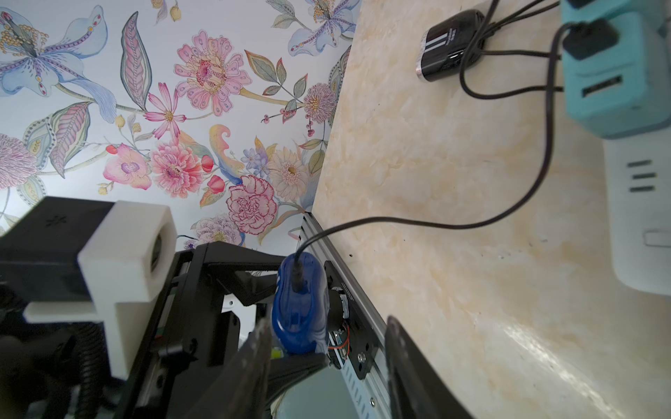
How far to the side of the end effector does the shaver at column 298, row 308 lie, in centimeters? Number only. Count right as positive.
-1.7

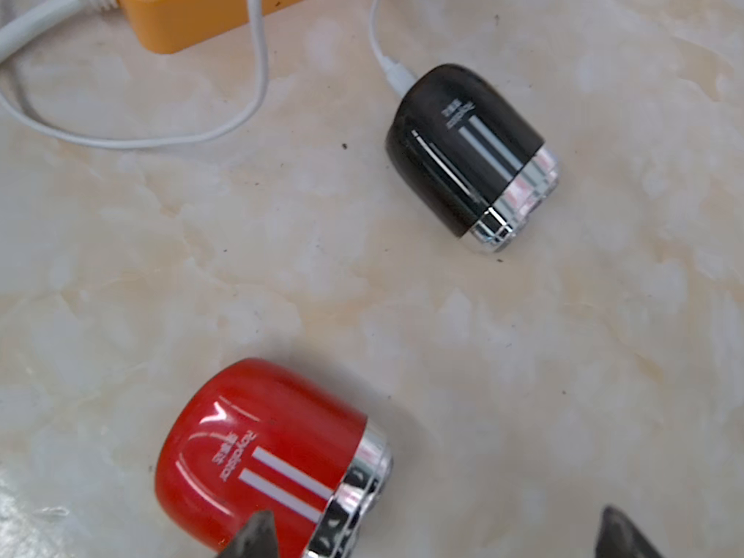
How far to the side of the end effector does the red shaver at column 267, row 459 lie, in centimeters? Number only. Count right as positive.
-5.4

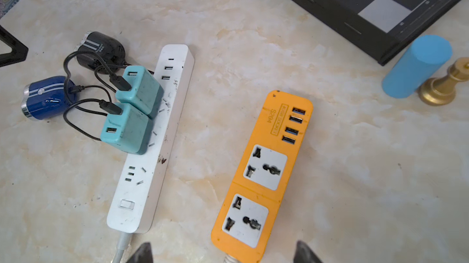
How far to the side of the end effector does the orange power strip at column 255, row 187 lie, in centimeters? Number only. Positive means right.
2.9

